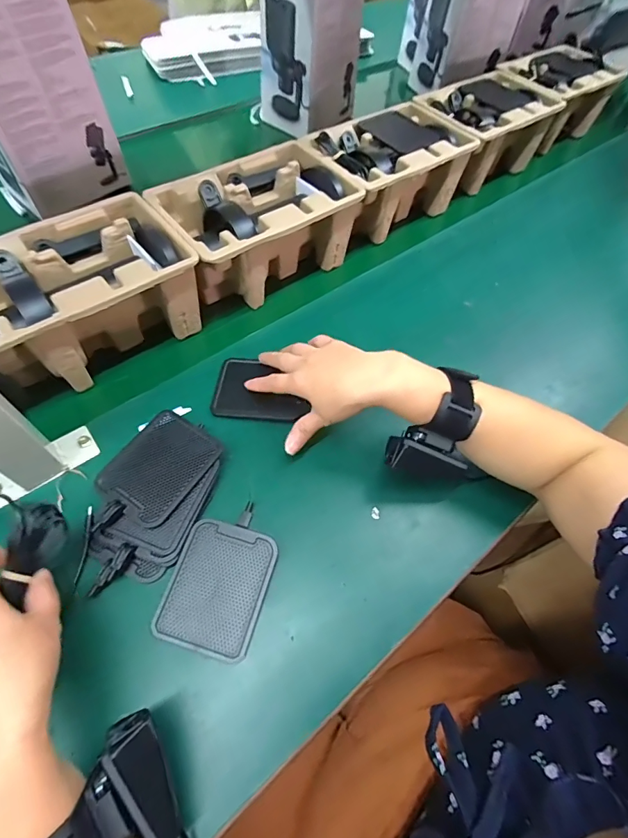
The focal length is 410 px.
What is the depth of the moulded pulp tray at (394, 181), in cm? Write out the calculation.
Endpoints: (306, 139), (478, 144)
Real span ≈ 25.9 cm
Apparent span = √((478 - 306)² + (144 - 139)²) = 172 px
Distance from the camera = focal length × real span / apparent span = 410 × 25.9 / 172 = 61.7 cm
